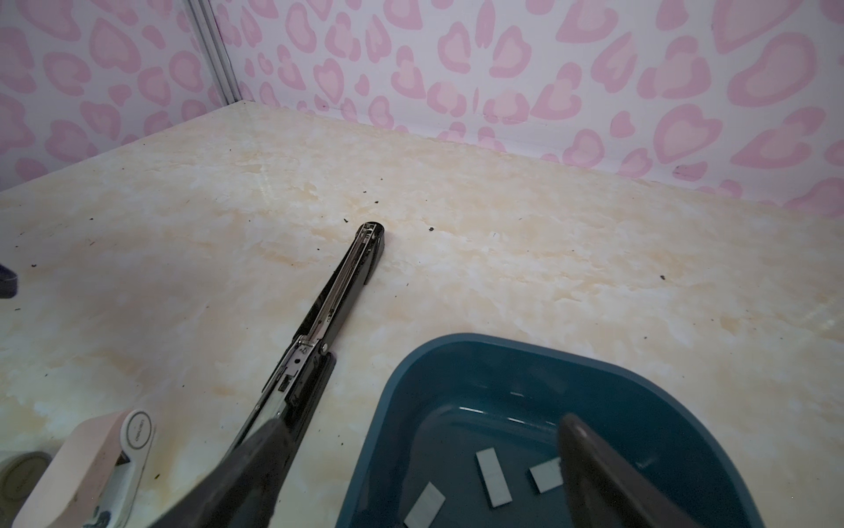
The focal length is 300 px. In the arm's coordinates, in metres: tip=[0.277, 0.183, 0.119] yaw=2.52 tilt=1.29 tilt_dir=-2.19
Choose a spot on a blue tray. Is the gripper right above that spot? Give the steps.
Blue tray: at (456, 352)
Where the gripper would land: (419, 507)
Gap right in the image ≈ 0.023 m
Gap up in the image ≈ 0.061 m
Image right, in the arm's axes = (cos(yaw), sin(yaw)) = (cos(2.52), sin(2.52)) = (-0.813, 0.582)
Image up, in the arm's axes = (-sin(yaw), cos(yaw)) = (-0.582, -0.813)
Move = gap right × image right + gap up × image up = 0.023 × (-0.813, 0.582) + 0.061 × (-0.582, -0.813) = (-0.054, -0.036) m
Target = tip + move = (0.277, 0.183) + (-0.054, -0.036) = (0.223, 0.147) m
Length of the move = √((-0.054)² + (-0.036)²) = 0.065 m
Lined up (within 0.02 m)? 0.065 ≥ 0.02, so no
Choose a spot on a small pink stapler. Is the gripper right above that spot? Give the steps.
Small pink stapler: at (91, 467)
Where the gripper would land: (419, 507)
Gap right in the image ≈ -0.177 m
Gap up in the image ≈ 0.013 m
Image right, in the arm's axes = (cos(yaw), sin(yaw)) = (cos(2.52), sin(2.52)) = (-0.813, 0.582)
Image up, in the arm's axes = (-sin(yaw), cos(yaw)) = (-0.582, -0.813)
Move = gap right × image right + gap up × image up = -0.177 × (-0.813, 0.582) + 0.013 × (-0.582, -0.813) = (0.136, -0.114) m
Target = tip + move = (0.277, 0.183) + (0.136, -0.114) = (0.413, 0.069) m
Length of the move = √(0.136² + (-0.114)²) = 0.177 m
Lined up (within 0.02 m)? 0.177 ≥ 0.02, so no
